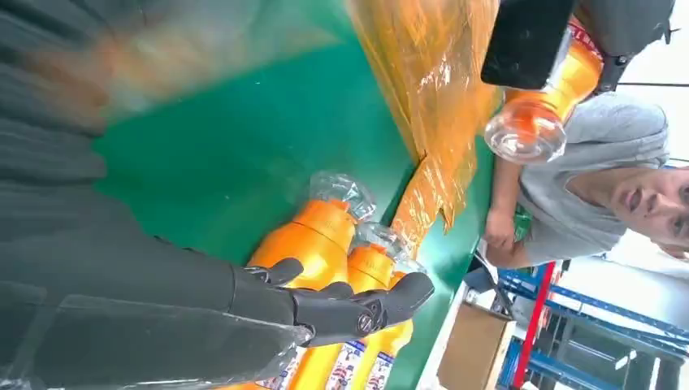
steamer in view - false
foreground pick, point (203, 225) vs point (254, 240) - point (203, 225)
